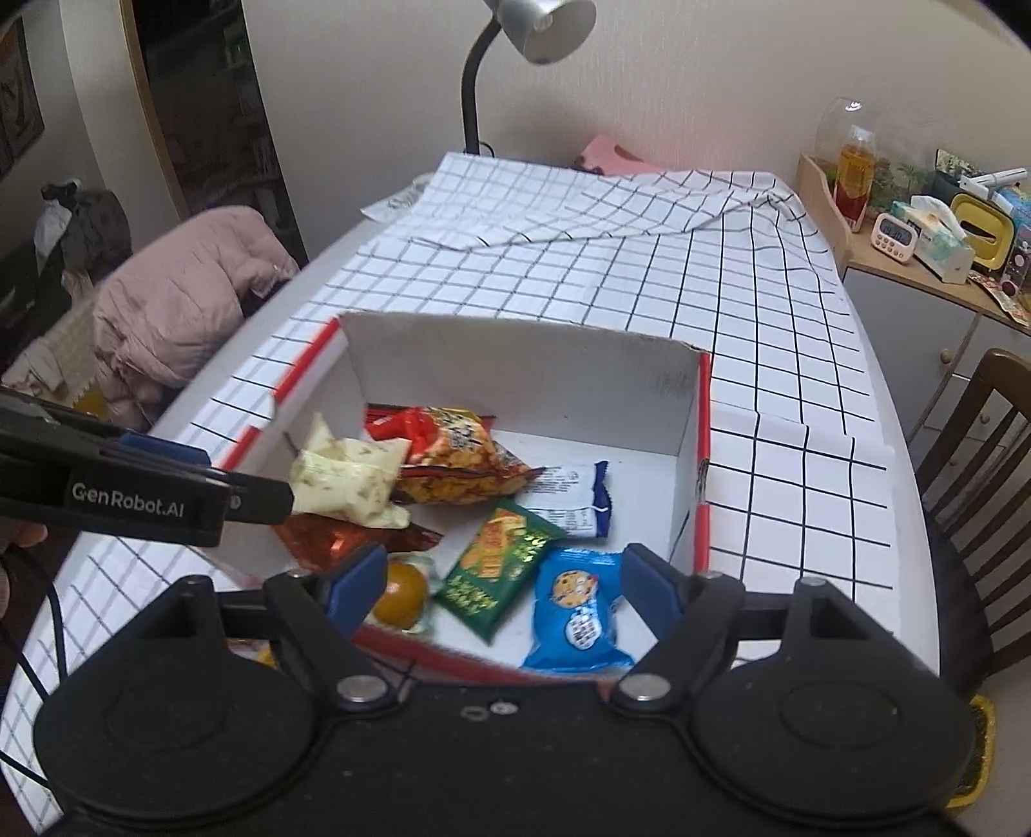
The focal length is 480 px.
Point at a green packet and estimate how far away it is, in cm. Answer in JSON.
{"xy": [495, 564], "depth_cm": 30.0}
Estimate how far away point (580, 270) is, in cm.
57.8
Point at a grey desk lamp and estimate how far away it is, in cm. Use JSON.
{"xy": [546, 30], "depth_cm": 49.3}
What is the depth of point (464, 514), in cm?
35.1
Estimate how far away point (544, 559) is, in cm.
30.4
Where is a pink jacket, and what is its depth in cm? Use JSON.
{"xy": [166, 309], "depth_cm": 82.9}
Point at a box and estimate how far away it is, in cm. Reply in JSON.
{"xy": [571, 393], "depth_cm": 35.6}
